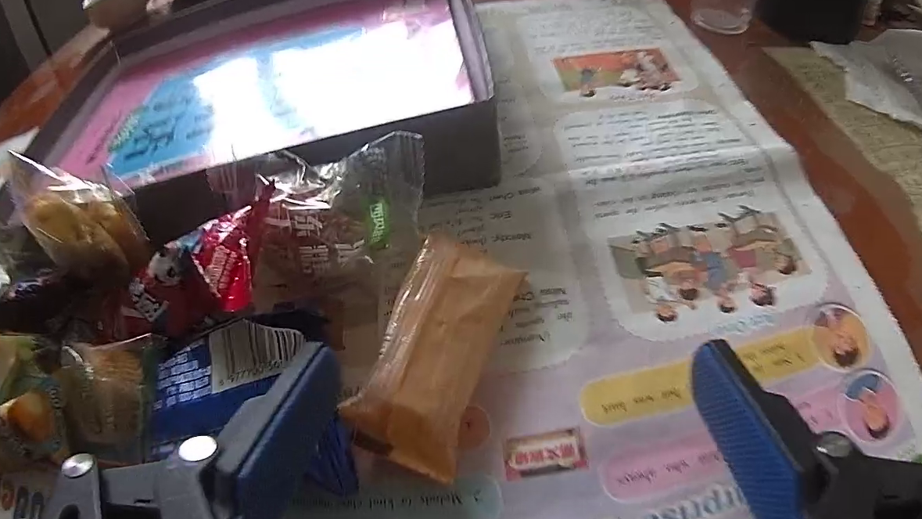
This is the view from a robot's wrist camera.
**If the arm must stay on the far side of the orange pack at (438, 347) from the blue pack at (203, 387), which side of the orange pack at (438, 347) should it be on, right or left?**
right

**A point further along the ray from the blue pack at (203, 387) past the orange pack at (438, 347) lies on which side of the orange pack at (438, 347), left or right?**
right

